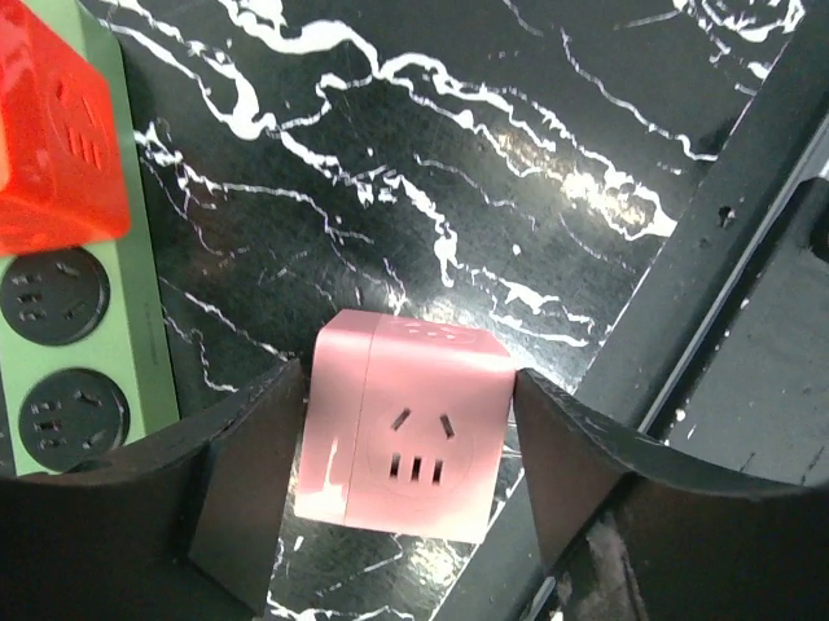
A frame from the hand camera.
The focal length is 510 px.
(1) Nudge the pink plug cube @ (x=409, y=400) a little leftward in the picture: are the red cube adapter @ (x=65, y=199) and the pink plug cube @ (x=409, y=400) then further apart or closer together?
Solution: closer together
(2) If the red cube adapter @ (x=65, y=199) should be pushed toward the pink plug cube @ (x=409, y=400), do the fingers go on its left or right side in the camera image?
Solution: left
